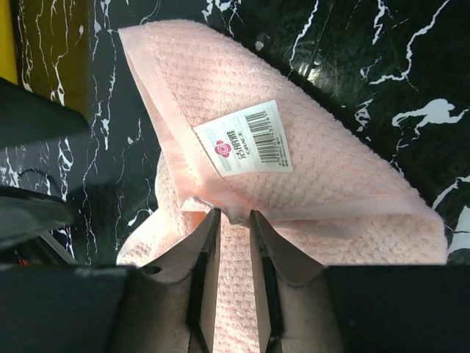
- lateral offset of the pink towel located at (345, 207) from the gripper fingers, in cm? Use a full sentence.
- Centering the tool tip on the pink towel located at (345, 207) calls for a sideways translation of 5 cm to the right.
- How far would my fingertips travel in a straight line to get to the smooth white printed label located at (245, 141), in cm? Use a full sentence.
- Right now, the smooth white printed label located at (245, 141) is 4 cm from the gripper tips.
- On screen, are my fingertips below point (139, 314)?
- No.
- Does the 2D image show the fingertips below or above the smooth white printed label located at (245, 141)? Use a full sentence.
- The fingertips appear below the smooth white printed label located at (245, 141) in the 2D image.
